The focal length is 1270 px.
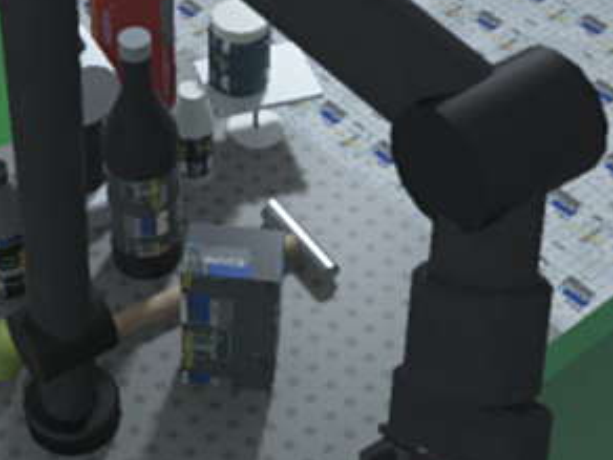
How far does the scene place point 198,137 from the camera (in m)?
1.394

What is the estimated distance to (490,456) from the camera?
66.6 centimetres

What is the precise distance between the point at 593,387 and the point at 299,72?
1.946 feet

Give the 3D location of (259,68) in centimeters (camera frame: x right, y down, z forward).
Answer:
(-5.2, -17.8, 140.1)

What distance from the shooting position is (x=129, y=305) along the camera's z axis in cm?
132.7

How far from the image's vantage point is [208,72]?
4.680ft

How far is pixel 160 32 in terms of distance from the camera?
145.7cm

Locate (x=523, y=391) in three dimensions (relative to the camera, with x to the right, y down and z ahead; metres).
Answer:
(0.106, 0.080, 0.663)

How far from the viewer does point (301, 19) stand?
64.7 centimetres

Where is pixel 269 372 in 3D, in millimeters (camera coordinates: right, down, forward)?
(-36, 138, 1241)

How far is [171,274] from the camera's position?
1.360m

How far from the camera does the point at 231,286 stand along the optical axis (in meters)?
1.151

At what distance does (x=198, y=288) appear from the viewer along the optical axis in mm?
1157

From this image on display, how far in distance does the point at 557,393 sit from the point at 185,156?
1.946ft
